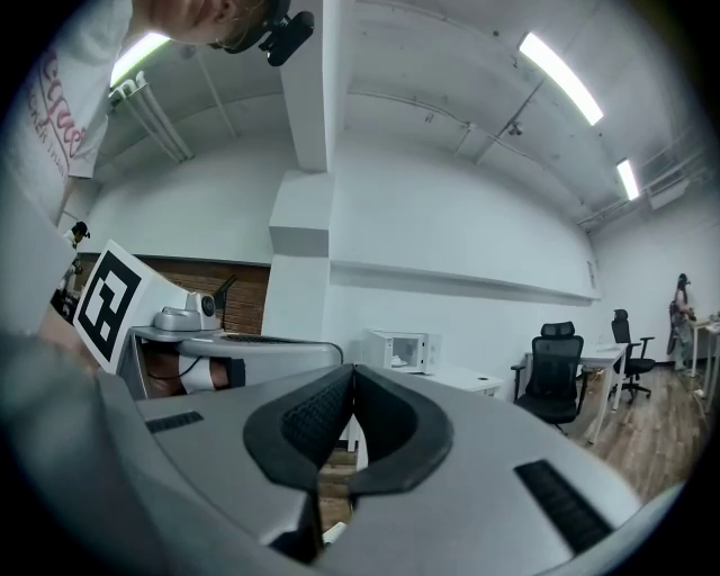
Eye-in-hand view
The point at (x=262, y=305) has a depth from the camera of 1.25 metres.
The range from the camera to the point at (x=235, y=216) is 1.22 metres.
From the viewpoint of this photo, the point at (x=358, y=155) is 1.46 metres away.
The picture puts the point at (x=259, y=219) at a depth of 1.24 metres.
